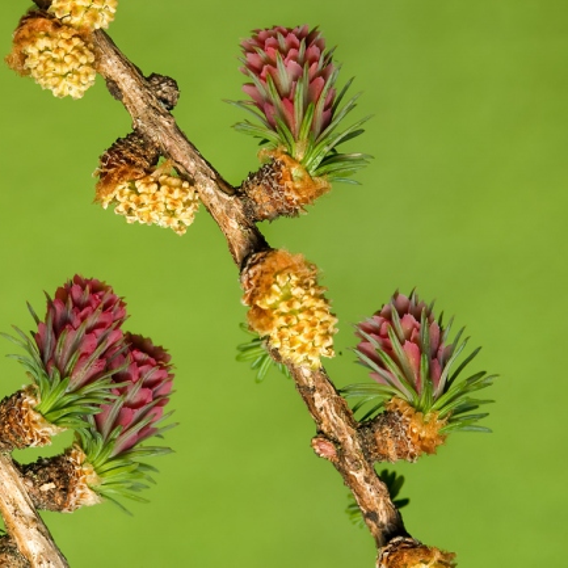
**open gripper how much for the pollen cone cluster at x=289, y=307? Give it in centimetres.**
0.8 centimetres

**how long is the young larch cone at x=129, y=421
Give it in centimetres.**
1.6 centimetres

**What depth would a depth sensor at the camera report for the pollen cone cluster at x=289, y=307?
[A] 28.4 centimetres [B] 14.0 centimetres**
B

